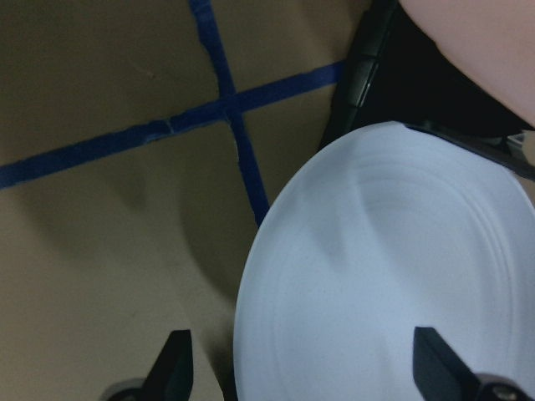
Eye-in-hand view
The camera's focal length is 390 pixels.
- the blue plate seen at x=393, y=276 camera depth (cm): 22.0
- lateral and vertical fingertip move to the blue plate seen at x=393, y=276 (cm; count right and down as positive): [+5.7, -0.8]
